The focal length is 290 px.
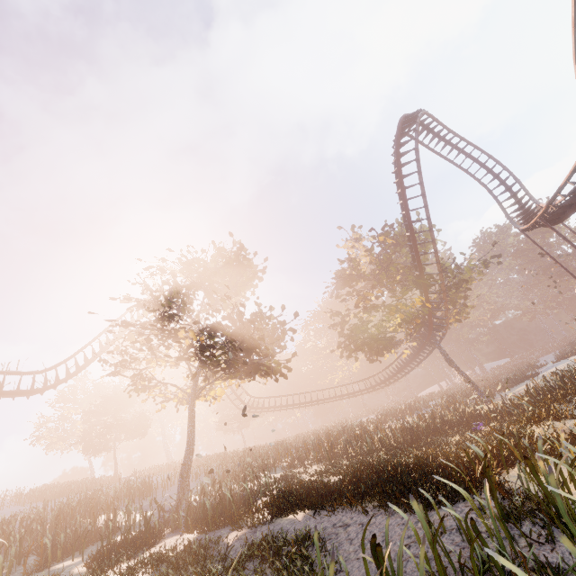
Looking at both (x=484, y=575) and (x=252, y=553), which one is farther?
(x=252, y=553)

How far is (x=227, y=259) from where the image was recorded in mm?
20047

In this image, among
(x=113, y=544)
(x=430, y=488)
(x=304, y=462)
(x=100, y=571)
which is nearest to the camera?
(x=430, y=488)

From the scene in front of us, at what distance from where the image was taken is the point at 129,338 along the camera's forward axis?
15094 mm

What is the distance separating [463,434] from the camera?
15594 millimetres

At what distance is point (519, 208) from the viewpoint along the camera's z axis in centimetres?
2580

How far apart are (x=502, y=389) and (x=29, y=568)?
3962cm

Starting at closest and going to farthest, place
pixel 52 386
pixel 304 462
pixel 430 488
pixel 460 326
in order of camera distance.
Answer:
pixel 430 488 → pixel 304 462 → pixel 52 386 → pixel 460 326

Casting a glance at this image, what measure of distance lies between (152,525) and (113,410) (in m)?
32.5

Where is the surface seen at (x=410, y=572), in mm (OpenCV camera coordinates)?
(1823, 4227, 4273)

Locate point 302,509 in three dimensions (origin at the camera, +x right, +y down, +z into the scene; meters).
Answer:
(0.48, 7.16, 9.29)

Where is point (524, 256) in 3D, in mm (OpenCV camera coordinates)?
(55115, -7244, 67188)

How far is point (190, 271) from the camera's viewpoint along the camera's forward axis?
1836 centimetres

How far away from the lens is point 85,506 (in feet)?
58.5

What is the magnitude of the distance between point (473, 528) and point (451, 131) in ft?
105

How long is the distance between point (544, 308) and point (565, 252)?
18.3 metres

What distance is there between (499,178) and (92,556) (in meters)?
38.6

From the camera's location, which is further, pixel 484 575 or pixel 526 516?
pixel 526 516

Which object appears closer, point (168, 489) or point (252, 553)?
point (252, 553)

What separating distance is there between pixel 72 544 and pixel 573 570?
1689 centimetres

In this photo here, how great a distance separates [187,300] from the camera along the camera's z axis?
19859 mm

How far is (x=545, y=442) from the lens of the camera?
707cm

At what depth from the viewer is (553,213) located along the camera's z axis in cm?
1641
